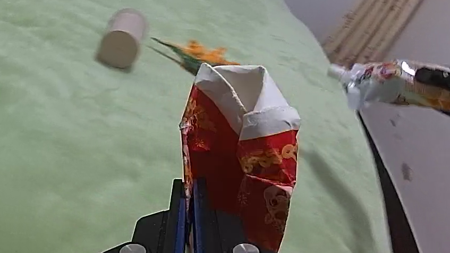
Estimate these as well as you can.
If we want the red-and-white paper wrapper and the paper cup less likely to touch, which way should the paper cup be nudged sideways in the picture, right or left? Left.
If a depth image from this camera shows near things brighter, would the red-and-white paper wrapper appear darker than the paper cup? No.
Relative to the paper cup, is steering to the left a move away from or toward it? Toward.
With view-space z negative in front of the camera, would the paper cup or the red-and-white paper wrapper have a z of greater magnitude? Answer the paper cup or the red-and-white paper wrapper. The paper cup.
